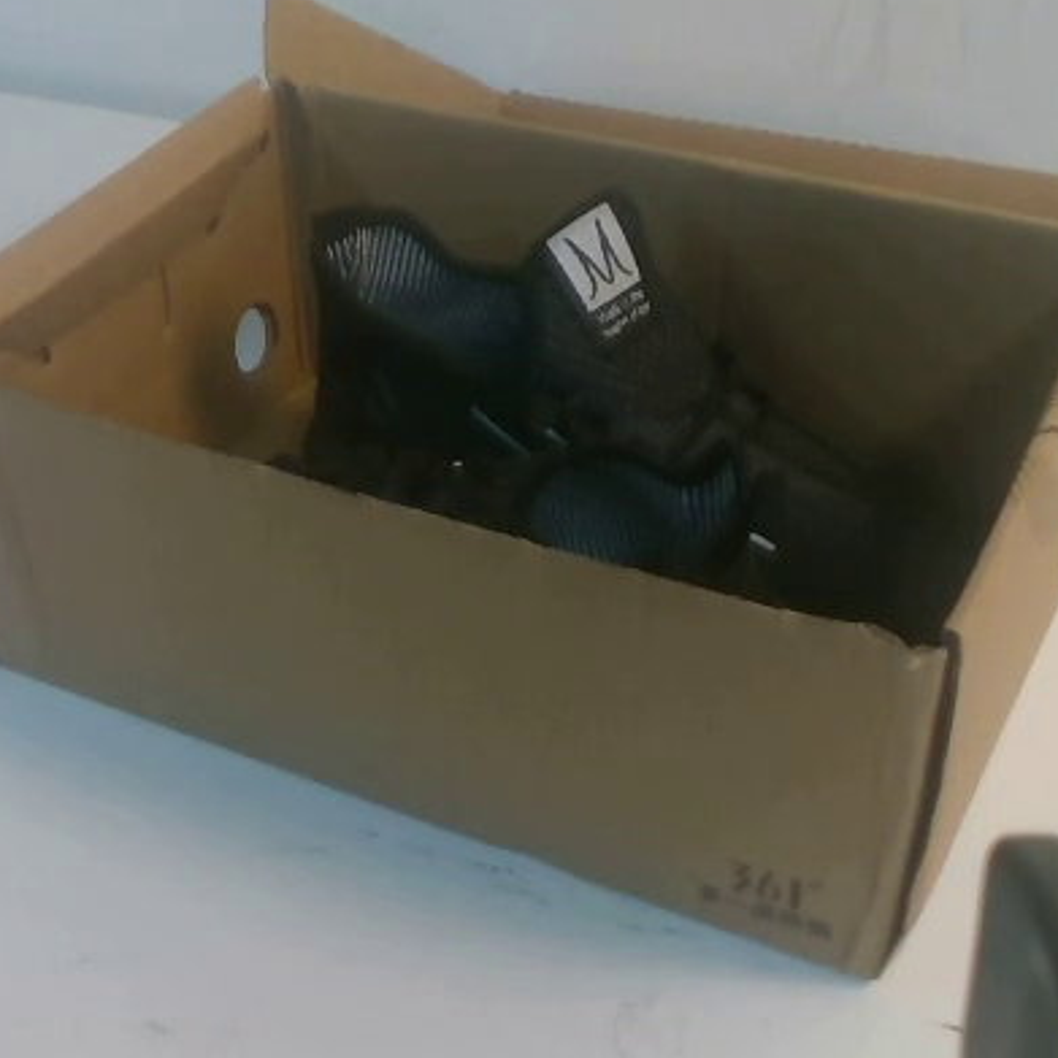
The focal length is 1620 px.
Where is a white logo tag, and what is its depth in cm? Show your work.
Position in the image: (591, 250)
Edges: (574, 220), (620, 293)
Apparent size = sqrt((620 - 574)^2 + (293 - 220)^2) = 86 px
Physical size: about 2.8 cm
Distance = focal length * physical size / apparent size = 1620 * 2.8 / 86 = 52.7 cm
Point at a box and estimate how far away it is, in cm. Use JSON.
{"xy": [761, 769], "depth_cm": 41.3}
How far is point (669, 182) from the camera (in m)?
0.566
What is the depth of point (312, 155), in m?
0.623
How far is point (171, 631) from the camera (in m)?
0.495
